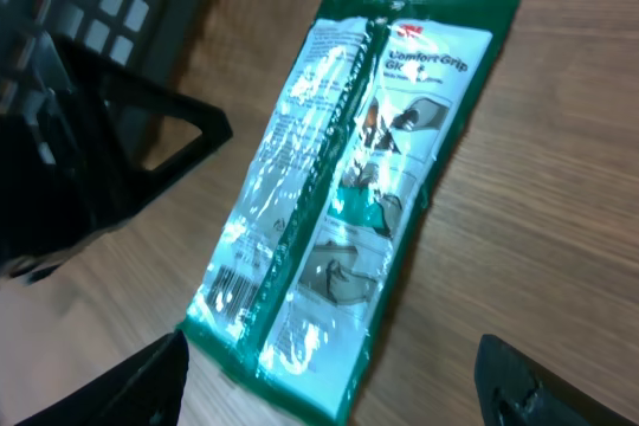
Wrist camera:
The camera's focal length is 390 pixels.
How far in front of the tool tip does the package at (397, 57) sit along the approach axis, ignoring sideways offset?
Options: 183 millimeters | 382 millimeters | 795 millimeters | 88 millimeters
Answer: 183 millimeters
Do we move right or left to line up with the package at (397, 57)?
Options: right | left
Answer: right
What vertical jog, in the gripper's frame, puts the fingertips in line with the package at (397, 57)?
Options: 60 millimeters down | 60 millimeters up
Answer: 60 millimeters up
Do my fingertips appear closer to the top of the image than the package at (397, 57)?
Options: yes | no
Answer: no
